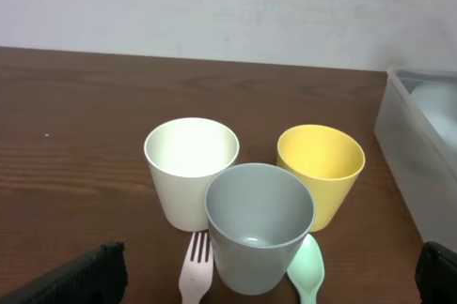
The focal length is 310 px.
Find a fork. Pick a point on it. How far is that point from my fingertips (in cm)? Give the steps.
Where the fingertips would meet: pixel (264, 258), depth ≈ 9.5 cm
Fork: pixel (196, 267), depth ≈ 25.2 cm
Forward = object depth − fingertip depth = 25.2 − 9.5 = 15.7 cm
Right of the fingertips ≈ -5.8 cm
Down from the fingertips ≈ 6.3 cm
Distance = √(forward² + right² + down²) = √(15.7² + (-5.8)² + 6.3²) = 17.9 cm
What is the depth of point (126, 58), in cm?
55.3
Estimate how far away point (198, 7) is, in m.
0.527
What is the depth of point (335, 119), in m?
0.471
